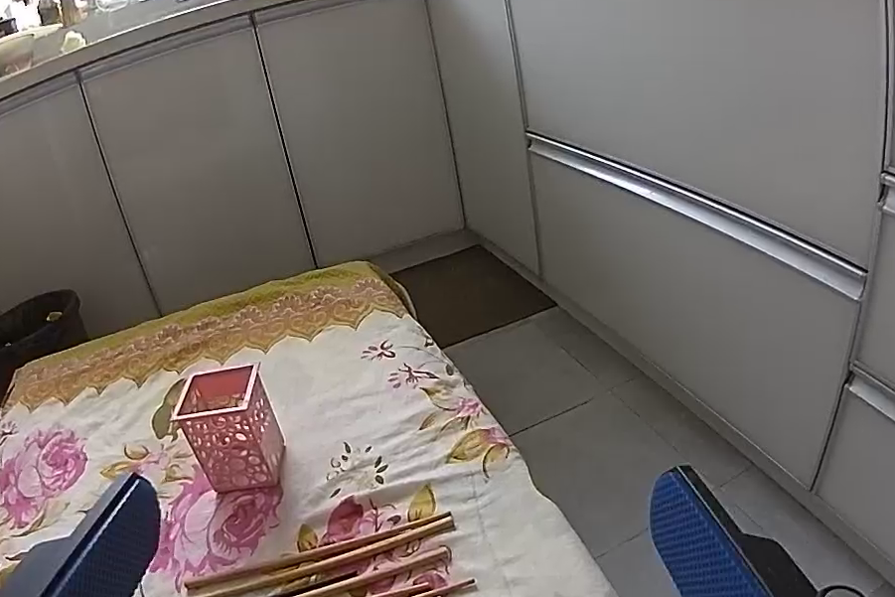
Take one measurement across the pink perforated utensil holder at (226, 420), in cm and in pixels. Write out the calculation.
True size ≈ 12.1 cm
Edge pixels: (207, 371), (249, 488)
Apparent size = √((249 − 207)² + (488 − 371)²) = 124 px
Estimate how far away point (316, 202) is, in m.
1.421
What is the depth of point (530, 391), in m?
1.100
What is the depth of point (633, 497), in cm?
83.6
